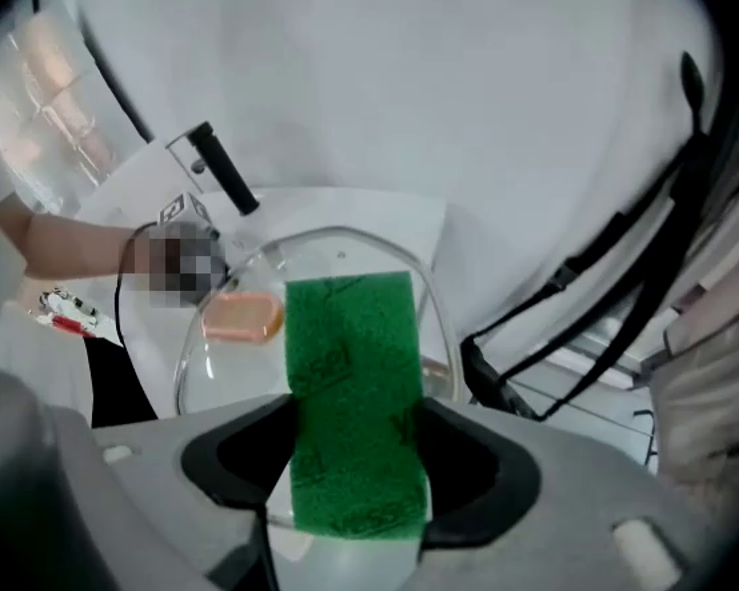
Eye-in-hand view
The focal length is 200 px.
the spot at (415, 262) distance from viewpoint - 20.3 centimetres
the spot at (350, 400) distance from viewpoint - 9.8 centimetres
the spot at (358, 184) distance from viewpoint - 28.2 centimetres
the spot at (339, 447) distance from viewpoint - 9.3 centimetres
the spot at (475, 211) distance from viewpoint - 23.3 centimetres
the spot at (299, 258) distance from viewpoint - 25.3 centimetres
